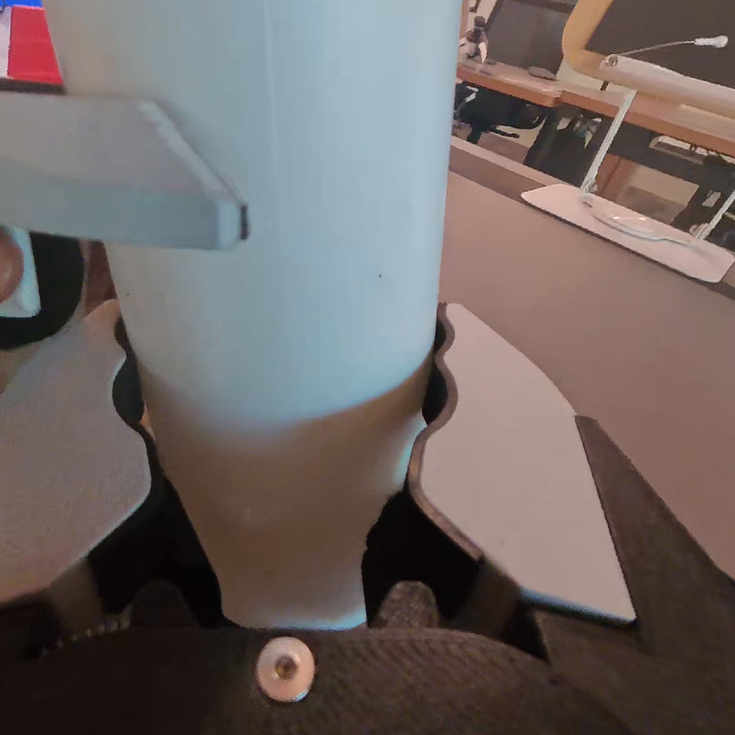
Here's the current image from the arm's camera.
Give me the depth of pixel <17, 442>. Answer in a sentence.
Its depth is about 2.9 inches.
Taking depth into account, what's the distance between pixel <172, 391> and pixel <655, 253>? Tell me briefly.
Best guess: 24.7 inches.
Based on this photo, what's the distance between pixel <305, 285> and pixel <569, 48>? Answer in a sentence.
I get 26.7 inches.
